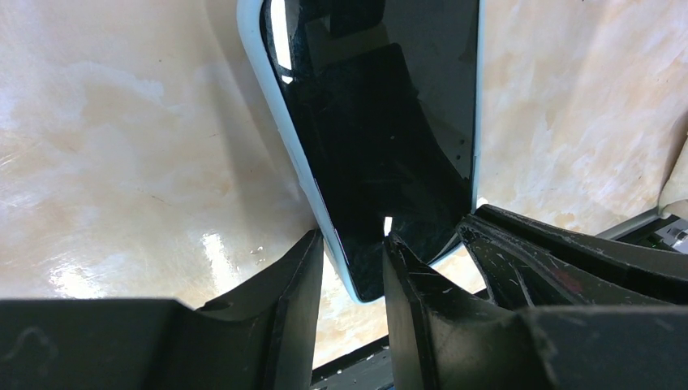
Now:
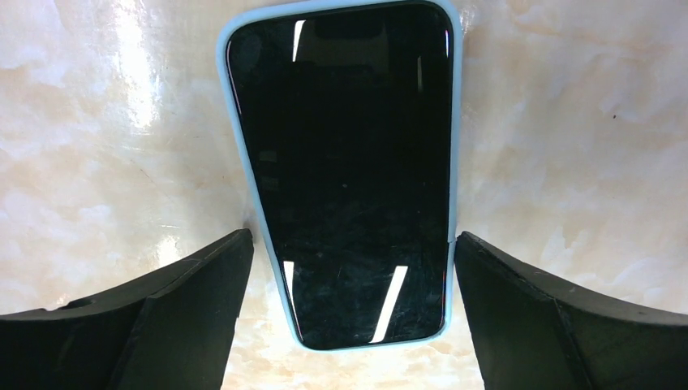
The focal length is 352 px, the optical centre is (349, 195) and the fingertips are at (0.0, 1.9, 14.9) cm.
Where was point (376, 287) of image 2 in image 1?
[420, 221]
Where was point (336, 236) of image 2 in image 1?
[386, 191]
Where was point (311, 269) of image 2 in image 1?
[365, 231]
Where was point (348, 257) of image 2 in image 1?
[398, 206]
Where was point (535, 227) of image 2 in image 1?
[526, 120]
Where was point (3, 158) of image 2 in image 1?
out of view
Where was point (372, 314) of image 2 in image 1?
[419, 247]
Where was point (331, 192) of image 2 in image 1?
[380, 148]
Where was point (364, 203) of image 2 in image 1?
[409, 149]
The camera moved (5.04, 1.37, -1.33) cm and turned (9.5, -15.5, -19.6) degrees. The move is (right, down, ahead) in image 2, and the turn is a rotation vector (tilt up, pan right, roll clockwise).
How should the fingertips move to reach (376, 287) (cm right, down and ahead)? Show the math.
Same point in image 1: (420, 221)
Lens distortion: small
Without the rotation = (420, 221) rotated by (-9.5, 15.5, 19.6) degrees = (504, 329)
Shift in x = 504 - 376 = 128 px
Pixels from centre = 504 - 349 = 155 px
Depth = (focal length × move right - pixels from centre × move ahead) / shift = (352 × 5.04 - 155 × (-1.33)) / 128 = (1774.08 - (-206.15)) / 128 = 1980.23 / 128 = 15.5 cm
Right of the camera = (x - centre x) × depth / focal length = (376 - 349) × 15.5 / 352 = 1.2 cm
Down from the camera = (y - centre y) × depth / focal length = (287 - 195) × 15.5 / 352 = 4.1 cm
Offset = (right, down, depth) - fingertips = (1.2, 4.1, 15.5) - (0.0, 1.9, 14.9) = (1.2, 2.2, 0.6) cm
If I closed now, would that point be between the fingertips? no
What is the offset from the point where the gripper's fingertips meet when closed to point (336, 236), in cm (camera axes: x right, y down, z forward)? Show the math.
Same point in image 1: (386, 191)
Lens distortion: small
Without the rotation = (386, 191) rotated by (-9.5, 15.5, 19.6) degrees = (476, 282)
Shift in x = 476 - 336 = 140 px
Pixels from centre = 476 - 349 = 127 px
Depth = (focal length × move right - pixels from centre × move ahead) / shift = (352 × 5.04 - 127 × (-1.33)) / 140 = (1774.08 - (-168.91)) / 140 = 1942.99 / 140 = 13.9 cm
Right of the camera = (x - centre x) × depth / focal length = (336 - 349) × 13.9 / 352 = -0.5 cm
Down from the camera = (y - centre y) × depth / focal length = (236 - 195) × 13.9 / 352 = 1.6 cm
Offset = (right, down, depth) - fingertips = (-0.5, 1.6, 13.9) - (0.0, 1.9, 14.9) = (-0.5, -0.3, -1.0) cm
If I closed now, would that point be between the fingertips? yes
